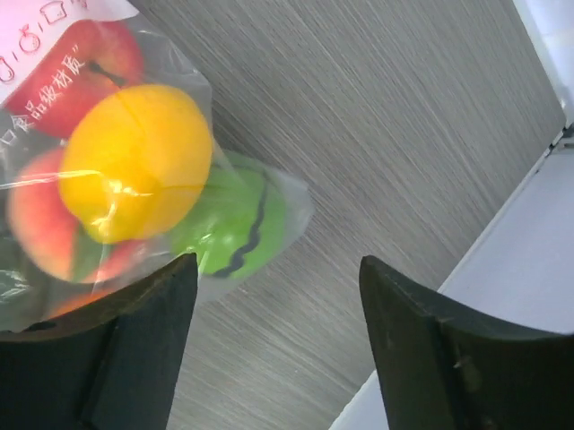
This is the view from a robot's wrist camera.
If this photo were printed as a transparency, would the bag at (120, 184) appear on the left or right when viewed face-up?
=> Left
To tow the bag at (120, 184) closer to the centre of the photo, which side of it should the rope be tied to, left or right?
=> Right
